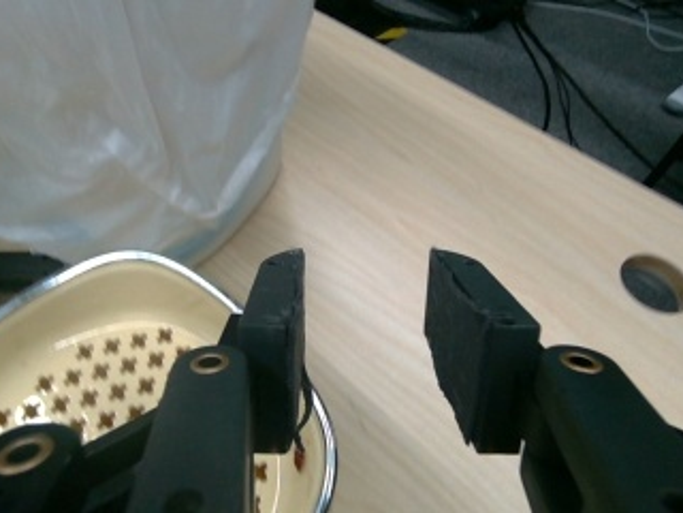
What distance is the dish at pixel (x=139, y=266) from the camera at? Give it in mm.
202 mm
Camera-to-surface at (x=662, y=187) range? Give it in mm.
1249 mm
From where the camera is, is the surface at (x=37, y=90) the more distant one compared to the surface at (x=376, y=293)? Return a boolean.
false
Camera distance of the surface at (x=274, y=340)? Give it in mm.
73 mm
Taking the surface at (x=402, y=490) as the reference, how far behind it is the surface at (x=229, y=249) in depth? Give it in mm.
87 mm
